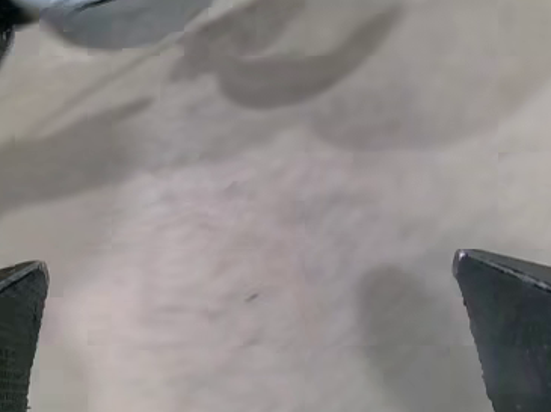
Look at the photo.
- depth separation the surface at (195, 355) to the surface at (240, 110): 77 mm
- depth separation the surface at (507, 361) to the surface at (278, 121): 201 mm
- depth separation the surface at (353, 160) to the surface at (147, 142): 51 mm
- Euclidean distance the surface at (353, 160) to the surface at (278, 121): 49 mm
